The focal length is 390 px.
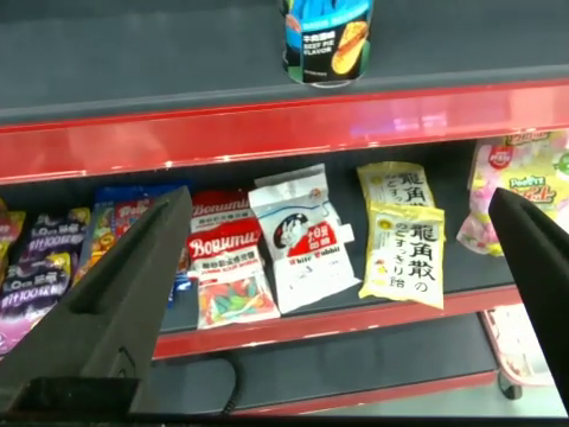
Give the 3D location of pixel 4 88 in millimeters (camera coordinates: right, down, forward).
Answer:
(-215, -96, 319)

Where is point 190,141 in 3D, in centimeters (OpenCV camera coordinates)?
(-6.9, -5.3, 29.8)

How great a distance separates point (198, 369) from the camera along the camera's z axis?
0.98 meters

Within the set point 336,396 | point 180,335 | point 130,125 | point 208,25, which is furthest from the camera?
point 336,396

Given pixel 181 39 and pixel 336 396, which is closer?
pixel 181 39

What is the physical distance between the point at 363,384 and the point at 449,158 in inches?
22.34

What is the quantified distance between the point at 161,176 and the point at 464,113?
1.929 ft

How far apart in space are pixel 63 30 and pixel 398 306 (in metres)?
0.56

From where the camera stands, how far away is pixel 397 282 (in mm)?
629

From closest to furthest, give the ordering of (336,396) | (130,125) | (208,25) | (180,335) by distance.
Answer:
(130,125)
(208,25)
(180,335)
(336,396)

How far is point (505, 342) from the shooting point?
3.166 ft

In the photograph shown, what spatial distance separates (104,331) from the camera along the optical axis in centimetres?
8.0

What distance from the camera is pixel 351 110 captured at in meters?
0.29

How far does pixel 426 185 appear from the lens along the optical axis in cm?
74.5

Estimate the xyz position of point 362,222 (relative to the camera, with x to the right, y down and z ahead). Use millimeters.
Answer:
(145, 17, 719)

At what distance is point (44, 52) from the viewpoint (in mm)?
349

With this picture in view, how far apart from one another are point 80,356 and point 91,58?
1.081 ft

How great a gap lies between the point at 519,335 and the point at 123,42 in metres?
1.08

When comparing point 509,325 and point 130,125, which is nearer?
point 130,125

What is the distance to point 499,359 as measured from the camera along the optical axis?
94.0 centimetres

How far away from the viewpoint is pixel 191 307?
0.64 m

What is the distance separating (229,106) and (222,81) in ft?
0.09

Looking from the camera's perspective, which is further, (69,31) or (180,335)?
(180,335)
